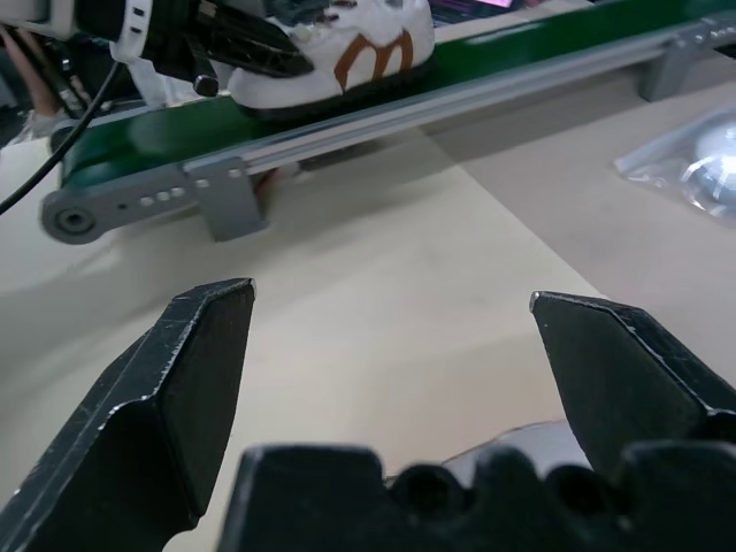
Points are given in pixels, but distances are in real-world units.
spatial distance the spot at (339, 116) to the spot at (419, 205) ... 9.7 cm
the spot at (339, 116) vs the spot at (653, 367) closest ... the spot at (653, 367)
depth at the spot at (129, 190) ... 27.0 cm
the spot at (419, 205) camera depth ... 36.2 cm
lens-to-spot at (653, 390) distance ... 6.5 cm
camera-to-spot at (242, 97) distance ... 29.5 cm
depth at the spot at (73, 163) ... 29.6 cm
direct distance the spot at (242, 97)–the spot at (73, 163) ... 12.0 cm
